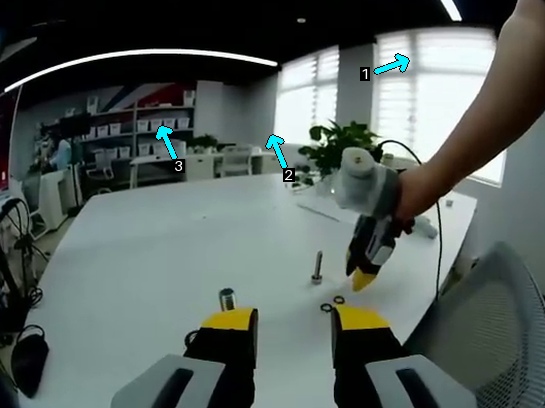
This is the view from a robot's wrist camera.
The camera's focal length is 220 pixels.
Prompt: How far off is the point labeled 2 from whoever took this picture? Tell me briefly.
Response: The camera is 15.1 feet from the point labeled 2.

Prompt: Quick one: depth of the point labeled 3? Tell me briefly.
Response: It's about 15.0 feet away.

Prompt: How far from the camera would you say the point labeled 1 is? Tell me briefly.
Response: 6.3 feet from the camera.

